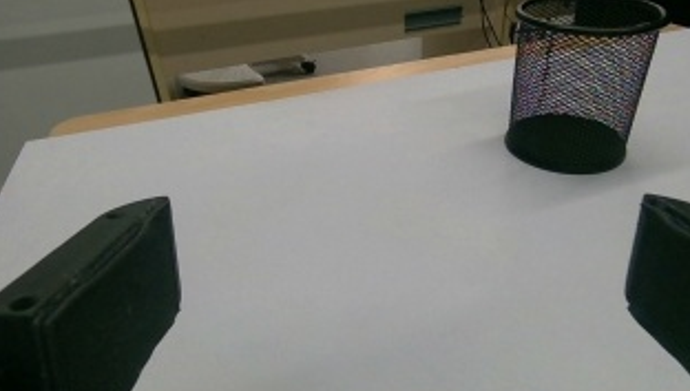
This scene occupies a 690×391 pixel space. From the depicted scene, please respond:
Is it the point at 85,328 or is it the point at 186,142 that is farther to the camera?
the point at 186,142

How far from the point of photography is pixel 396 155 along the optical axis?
0.356m

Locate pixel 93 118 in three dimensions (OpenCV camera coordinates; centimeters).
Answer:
(-26.6, -8.2, 50.8)

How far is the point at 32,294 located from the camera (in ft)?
0.200

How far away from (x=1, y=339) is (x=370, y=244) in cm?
22.3

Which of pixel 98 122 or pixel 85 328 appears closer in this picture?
pixel 85 328

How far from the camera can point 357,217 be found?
0.971 ft

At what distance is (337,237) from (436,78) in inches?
10.37

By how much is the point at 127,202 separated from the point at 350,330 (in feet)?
0.618

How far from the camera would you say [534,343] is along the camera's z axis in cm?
21.1

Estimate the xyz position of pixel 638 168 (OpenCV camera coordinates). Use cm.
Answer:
(20.0, -1.8, 32.3)

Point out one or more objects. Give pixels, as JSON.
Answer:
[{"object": "black mesh cup", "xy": [576, 80]}]

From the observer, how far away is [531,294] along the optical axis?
0.770 feet

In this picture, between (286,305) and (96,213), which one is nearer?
(286,305)

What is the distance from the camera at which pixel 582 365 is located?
0.201 meters

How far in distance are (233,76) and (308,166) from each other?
1759 millimetres

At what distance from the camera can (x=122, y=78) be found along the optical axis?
1352 millimetres

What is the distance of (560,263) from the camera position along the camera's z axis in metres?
0.252
